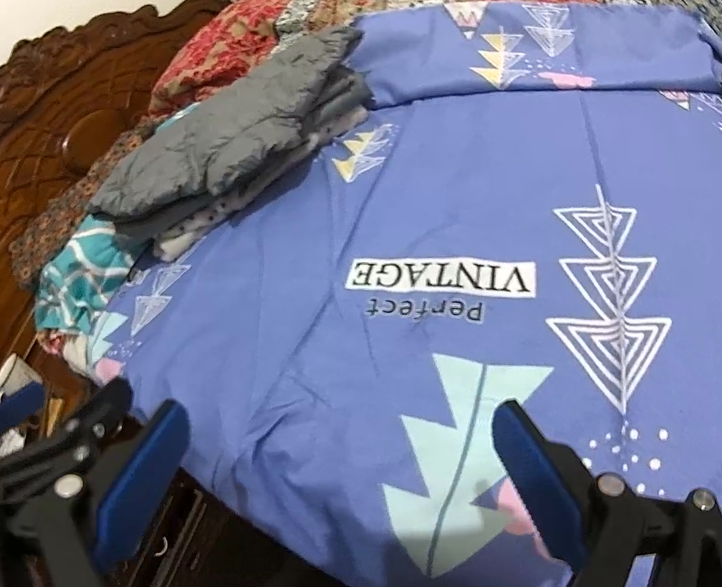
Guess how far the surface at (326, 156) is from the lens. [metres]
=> 0.547m
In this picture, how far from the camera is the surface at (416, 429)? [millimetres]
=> 246mm
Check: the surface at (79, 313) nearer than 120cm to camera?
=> yes
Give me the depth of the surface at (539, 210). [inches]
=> 12.8in
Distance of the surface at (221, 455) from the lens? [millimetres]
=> 287mm
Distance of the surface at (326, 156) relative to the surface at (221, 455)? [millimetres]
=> 435mm
